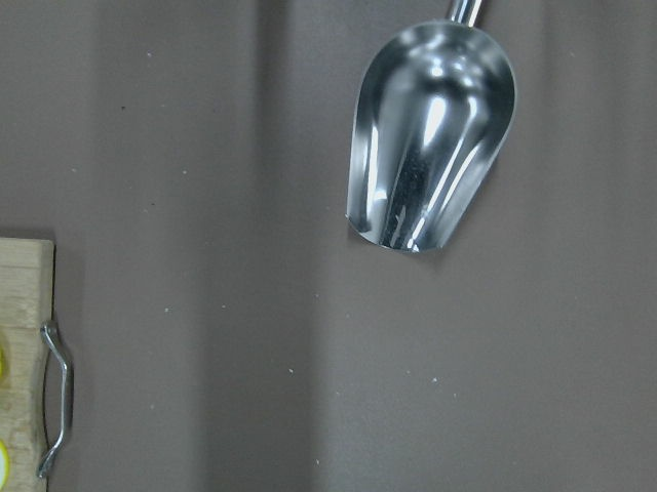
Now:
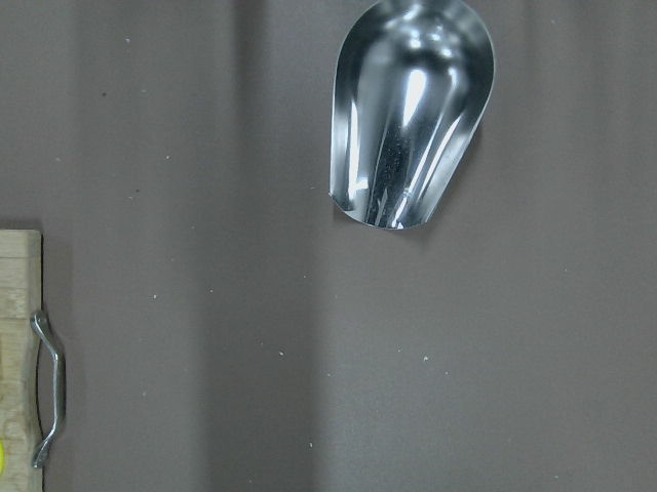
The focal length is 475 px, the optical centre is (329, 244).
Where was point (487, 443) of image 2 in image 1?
[493, 466]
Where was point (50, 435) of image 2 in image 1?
[56, 445]
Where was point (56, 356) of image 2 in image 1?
[65, 366]
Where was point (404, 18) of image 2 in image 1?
[428, 47]
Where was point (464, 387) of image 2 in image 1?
[472, 410]
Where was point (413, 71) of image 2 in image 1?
[433, 98]
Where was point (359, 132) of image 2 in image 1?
[378, 155]
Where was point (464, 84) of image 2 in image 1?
[484, 113]
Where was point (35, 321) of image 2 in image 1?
[45, 331]
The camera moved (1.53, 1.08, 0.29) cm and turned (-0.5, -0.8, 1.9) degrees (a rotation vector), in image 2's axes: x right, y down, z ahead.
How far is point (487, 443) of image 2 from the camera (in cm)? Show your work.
Match in image 1: (493, 466)
Lens distortion: small
Without the rotation = (493, 466) rotated by (0.5, 0.8, -1.9) degrees = (507, 456)
Shift in x = 507 - 487 = 20 px
Pixels from centre = 507 - 329 = 178 px
Depth = (focal length × move right - pixels from centre × move ahead) / shift = (475 × 1.53 - 178 × 0.29) / 20 = (726.75 - 51.62) / 20 = 675.13 / 20 = 33.8 cm
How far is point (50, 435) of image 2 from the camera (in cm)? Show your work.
Match in image 1: (56, 445)
Lens distortion: small
Without the rotation = (56, 445) rotated by (0.5, 0.8, -1.9) degrees = (72, 447)
Shift in x = 72 - 50 = 22 px
Pixels from centre = 72 - 329 = -257 px
Depth = (focal length × move right - pixels from centre × move ahead) / shift = (475 × 1.53 - (-257) × 0.29) / 22 = (726.75 - (-74.53)) / 22 = 801.28 / 22 = 36.4 cm
